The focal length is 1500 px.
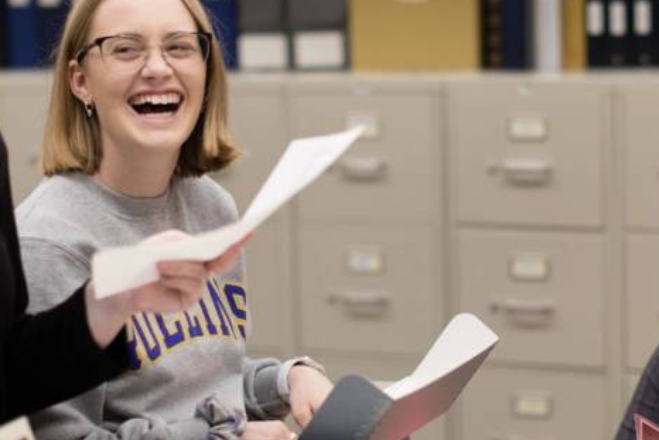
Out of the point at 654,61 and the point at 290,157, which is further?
the point at 654,61

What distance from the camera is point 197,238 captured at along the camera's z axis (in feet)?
4.44

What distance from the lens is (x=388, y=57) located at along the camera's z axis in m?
4.20

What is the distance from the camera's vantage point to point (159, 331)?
1951 mm

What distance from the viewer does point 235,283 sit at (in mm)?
2081

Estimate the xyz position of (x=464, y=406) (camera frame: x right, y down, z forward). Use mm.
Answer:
(363, 502, 4040)

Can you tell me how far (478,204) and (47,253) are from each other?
2.23 meters

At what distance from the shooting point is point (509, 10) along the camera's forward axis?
402 cm

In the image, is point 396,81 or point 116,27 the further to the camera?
point 396,81

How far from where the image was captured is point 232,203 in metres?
2.15

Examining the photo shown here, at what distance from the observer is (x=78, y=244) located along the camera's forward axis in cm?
190

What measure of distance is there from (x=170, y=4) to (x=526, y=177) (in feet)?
6.68

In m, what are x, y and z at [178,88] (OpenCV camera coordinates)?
(-0.20, -0.17, 2.00)

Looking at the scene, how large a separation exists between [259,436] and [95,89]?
52cm

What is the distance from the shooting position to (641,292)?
12.6 feet

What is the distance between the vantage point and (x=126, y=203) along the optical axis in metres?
2.00

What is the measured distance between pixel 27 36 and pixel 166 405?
280 cm

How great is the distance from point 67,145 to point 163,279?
2.06ft

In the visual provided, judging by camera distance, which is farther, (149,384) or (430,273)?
(430,273)

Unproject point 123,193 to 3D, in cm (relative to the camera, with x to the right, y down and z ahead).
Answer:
(-27, -4, 201)

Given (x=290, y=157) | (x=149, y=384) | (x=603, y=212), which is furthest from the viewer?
(x=603, y=212)

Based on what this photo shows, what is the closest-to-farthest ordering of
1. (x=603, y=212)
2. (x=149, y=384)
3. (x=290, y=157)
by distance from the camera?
1. (x=290, y=157)
2. (x=149, y=384)
3. (x=603, y=212)

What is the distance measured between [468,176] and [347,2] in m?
0.65
